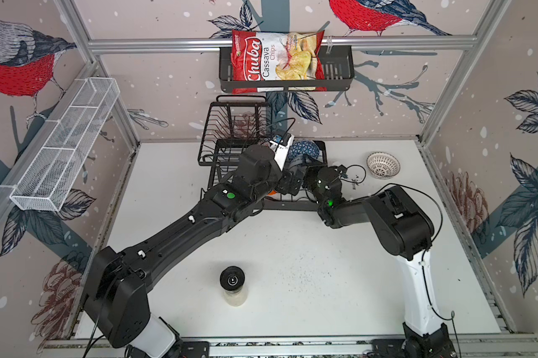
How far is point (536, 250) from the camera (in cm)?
76.4
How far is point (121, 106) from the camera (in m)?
1.153
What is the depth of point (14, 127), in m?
0.705
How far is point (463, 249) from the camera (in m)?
0.946
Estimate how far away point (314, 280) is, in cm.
87.6
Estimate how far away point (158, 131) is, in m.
1.245
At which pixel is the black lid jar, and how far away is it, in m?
(232, 278), 0.761 m
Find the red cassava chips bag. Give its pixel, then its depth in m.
(260, 61), 0.909 m
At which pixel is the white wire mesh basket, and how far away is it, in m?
(43, 185), 0.711 m
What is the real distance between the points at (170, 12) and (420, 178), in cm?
102.5
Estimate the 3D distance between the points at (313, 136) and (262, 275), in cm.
63.1
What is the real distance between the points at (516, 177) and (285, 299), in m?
0.708
